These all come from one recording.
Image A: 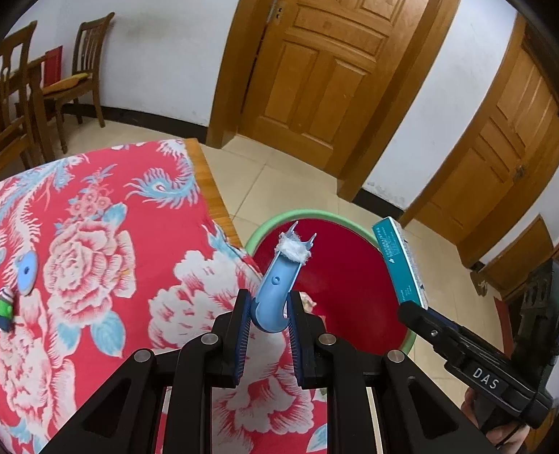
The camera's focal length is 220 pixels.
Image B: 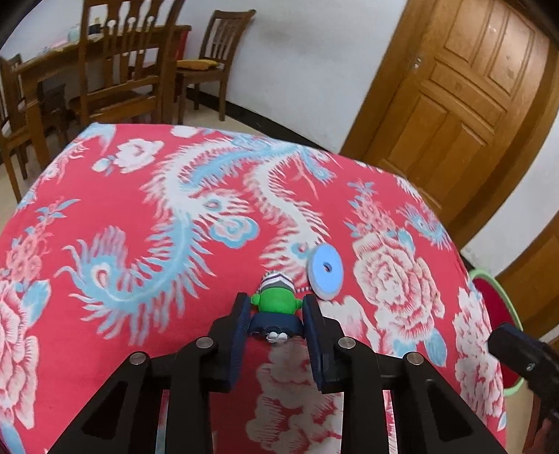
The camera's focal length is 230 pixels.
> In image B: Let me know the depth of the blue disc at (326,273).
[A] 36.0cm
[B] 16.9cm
[B] 16.9cm
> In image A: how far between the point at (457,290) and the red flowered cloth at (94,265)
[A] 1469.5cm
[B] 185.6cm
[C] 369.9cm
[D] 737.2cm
[B] 185.6cm
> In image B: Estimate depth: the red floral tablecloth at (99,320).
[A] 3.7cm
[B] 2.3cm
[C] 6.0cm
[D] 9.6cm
[D] 9.6cm
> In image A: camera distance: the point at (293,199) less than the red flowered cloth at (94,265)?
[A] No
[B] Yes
[A] No
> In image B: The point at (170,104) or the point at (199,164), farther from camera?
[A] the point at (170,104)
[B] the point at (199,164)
[A] the point at (170,104)
